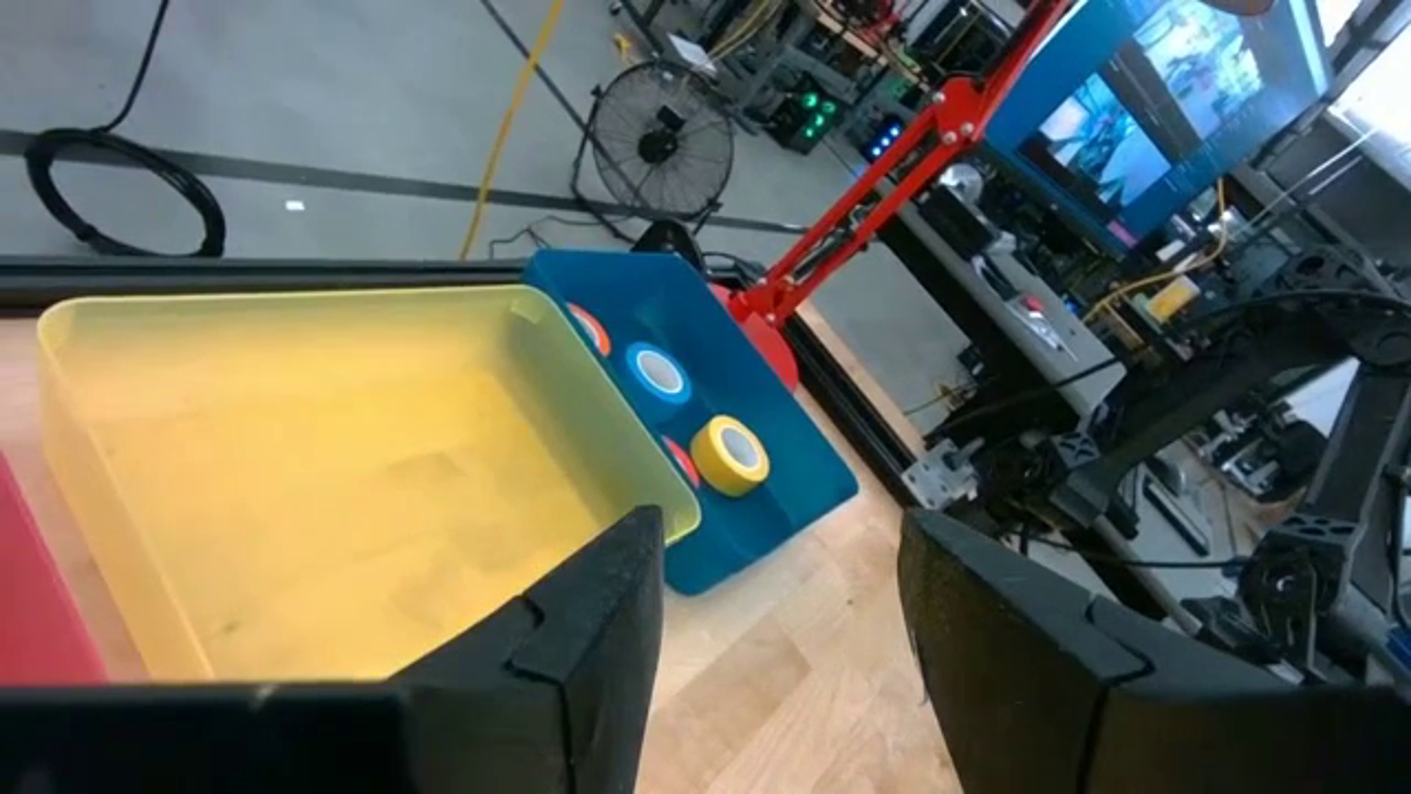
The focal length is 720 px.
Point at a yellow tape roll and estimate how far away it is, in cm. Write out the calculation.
Position in the image: (728, 451)
Opposite edges: (701, 429), (757, 485)
Span in pixels = √((757 - 701)² + (485 - 429)²) = 79 px
Physical span ≈ 6.1 cm
Depth = focal length × physical span / span in pixels = 720 × 6.1 / 79 = 55.6 cm
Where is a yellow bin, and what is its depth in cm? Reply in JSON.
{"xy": [340, 455], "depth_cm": 36.4}
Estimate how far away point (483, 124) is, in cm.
256.6
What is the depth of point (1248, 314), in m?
0.580
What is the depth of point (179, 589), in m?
0.281
